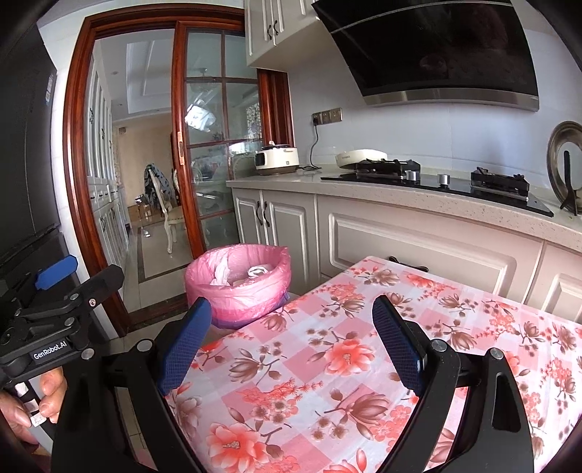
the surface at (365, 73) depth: 82 cm
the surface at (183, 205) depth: 134 cm
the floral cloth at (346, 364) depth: 30 cm
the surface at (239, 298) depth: 41 cm
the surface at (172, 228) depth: 252 cm
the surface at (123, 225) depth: 272 cm
